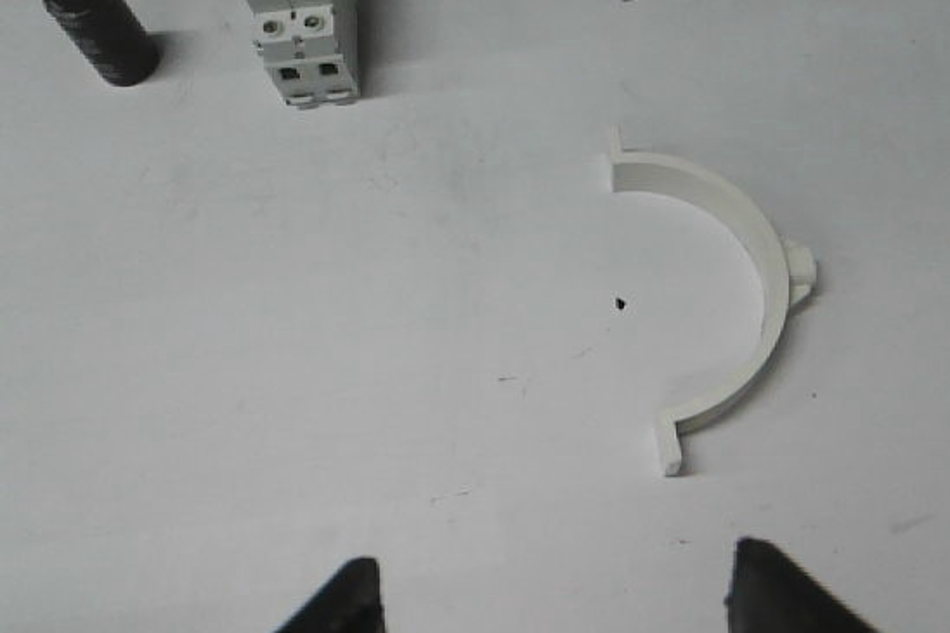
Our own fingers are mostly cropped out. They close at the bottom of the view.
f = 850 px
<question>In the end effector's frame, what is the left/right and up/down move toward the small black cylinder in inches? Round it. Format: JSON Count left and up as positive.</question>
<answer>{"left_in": 8, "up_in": 3}</answer>
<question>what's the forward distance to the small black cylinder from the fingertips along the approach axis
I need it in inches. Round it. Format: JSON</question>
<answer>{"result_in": 12}</answer>
